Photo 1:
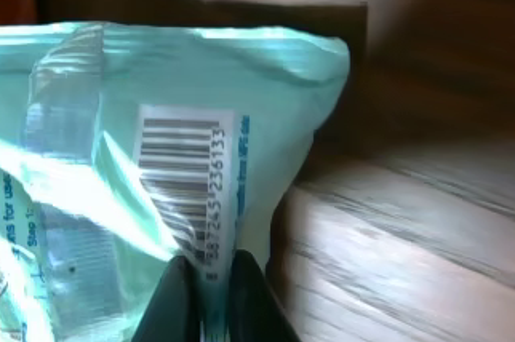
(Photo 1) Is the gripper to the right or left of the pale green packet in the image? right
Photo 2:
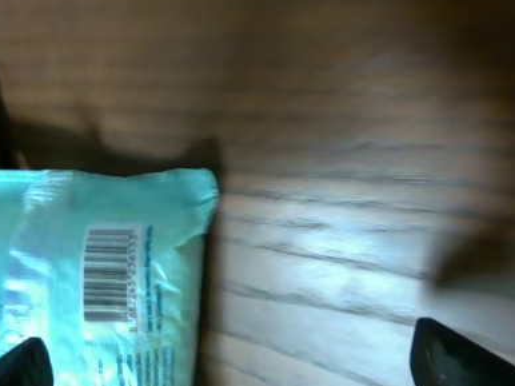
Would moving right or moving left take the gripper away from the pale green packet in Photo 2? right
